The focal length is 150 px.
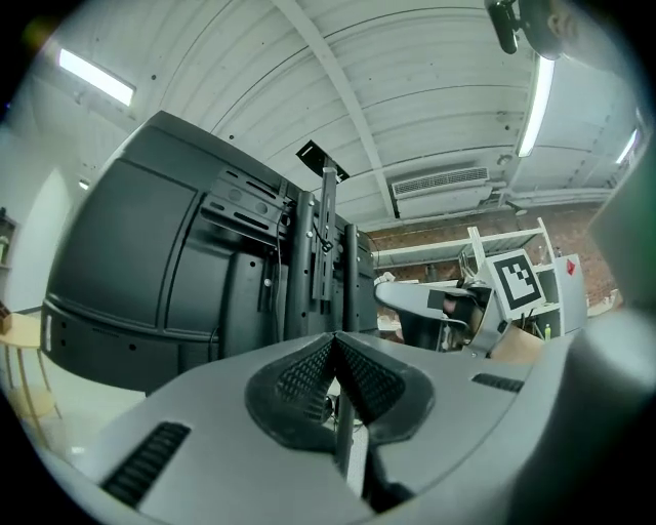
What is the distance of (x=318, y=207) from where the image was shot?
1.724ft

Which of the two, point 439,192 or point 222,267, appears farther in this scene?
point 439,192

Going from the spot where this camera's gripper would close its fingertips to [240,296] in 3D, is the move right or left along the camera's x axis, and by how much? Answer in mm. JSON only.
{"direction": "left", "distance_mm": 203}

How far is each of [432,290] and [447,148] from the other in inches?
86.00

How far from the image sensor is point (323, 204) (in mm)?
509

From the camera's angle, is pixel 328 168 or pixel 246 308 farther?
pixel 328 168

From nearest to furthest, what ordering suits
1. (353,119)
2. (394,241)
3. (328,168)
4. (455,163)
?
(328,168) → (353,119) → (455,163) → (394,241)

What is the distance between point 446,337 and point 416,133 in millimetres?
2016

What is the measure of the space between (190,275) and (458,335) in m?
0.453

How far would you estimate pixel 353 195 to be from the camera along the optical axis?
2273mm

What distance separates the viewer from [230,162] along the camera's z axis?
385 millimetres

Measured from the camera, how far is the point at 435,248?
1.552 metres

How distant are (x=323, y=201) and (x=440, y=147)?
1901 millimetres

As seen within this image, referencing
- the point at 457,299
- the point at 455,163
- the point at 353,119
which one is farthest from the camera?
the point at 455,163

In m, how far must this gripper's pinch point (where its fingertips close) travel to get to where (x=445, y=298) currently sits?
0.115

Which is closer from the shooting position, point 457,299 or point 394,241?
point 457,299

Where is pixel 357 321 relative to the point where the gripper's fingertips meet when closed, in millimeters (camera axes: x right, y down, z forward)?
(77, 141, 342)

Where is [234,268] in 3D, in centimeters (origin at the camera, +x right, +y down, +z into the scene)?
(-21.9, 2.2, 32.3)

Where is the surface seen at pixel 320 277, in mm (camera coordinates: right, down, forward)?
(-26, 53, 431)

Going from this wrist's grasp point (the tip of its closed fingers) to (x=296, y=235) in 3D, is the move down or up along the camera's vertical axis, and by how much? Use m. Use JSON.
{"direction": "up", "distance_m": 0.108}

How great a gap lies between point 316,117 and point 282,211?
1562mm

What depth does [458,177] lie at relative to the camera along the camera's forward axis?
1481 mm

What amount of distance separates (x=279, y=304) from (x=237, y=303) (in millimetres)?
101

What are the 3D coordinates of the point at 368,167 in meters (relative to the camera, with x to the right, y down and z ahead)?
(0.503, -1.176, 1.806)

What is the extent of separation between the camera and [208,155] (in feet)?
1.086

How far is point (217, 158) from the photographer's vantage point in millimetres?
353

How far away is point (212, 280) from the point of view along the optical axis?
292 mm
